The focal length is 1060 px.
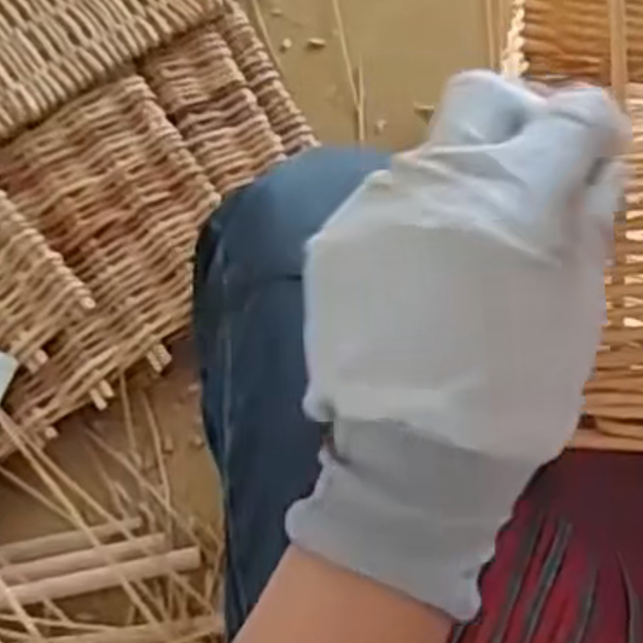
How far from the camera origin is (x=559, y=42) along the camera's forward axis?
866 millimetres

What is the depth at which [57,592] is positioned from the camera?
33.13 inches

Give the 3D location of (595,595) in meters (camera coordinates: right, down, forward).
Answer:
(0.127, 0.125, 0.493)

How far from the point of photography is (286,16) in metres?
0.97

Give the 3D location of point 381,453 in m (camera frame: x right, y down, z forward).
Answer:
(0.018, 0.038, 0.318)

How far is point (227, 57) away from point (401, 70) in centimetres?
15.2

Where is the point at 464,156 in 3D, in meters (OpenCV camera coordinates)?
(0.042, -0.048, 0.304)

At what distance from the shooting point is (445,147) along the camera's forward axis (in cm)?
30.9

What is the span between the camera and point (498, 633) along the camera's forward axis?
1.481ft

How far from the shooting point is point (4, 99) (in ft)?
2.93

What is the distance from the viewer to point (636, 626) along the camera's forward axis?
1.622 ft

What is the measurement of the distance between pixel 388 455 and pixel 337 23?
705 millimetres

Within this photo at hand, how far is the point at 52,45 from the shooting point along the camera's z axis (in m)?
0.91

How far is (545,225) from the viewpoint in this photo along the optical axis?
0.30 metres
